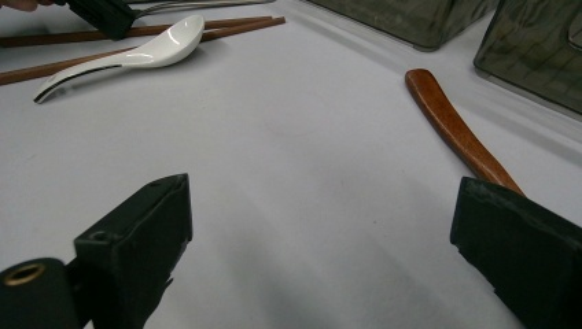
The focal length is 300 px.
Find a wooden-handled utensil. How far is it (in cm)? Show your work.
Position in the image: (452, 130)
Edge pixels: (449, 145), (470, 129)
Span in pixels = √((470 - 449)² + (145 - 129)²) = 26 px
Real span ≈ 1.3 cm
Distance from the camera = focal length · real span / span in pixels = 300 · 1.3 / 26 = 15.0 cm
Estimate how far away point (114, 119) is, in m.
0.194
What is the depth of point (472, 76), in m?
0.182
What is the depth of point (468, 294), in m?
0.110
